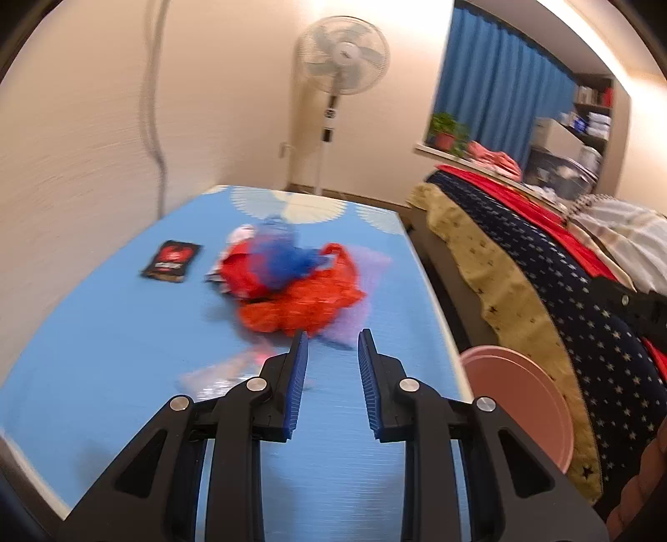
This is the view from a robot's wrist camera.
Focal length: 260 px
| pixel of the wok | not in frame |
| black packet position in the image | (171, 260) |
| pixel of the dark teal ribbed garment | no dark teal ribbed garment visible |
